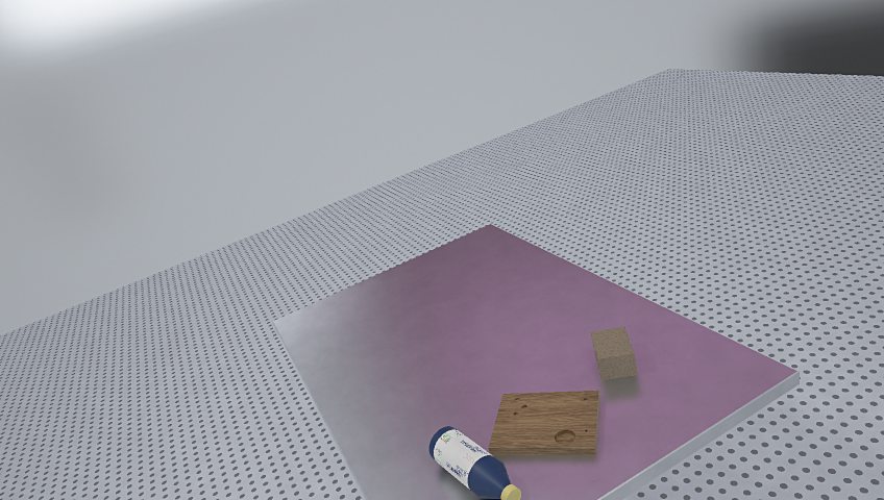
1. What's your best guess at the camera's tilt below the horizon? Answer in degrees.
24
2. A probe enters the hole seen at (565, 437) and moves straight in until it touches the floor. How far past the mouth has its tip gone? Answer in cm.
0.9
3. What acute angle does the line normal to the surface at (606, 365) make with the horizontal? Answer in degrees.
1
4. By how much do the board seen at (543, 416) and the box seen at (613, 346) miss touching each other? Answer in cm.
4.7
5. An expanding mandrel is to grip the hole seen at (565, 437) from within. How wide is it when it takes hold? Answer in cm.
3.6
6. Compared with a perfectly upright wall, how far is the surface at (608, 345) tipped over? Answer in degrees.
90
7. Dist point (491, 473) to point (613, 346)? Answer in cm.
37.0
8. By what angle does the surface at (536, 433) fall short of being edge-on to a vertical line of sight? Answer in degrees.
90
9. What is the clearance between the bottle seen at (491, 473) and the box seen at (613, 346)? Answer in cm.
28.2
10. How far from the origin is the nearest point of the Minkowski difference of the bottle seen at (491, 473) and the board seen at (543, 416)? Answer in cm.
2.1
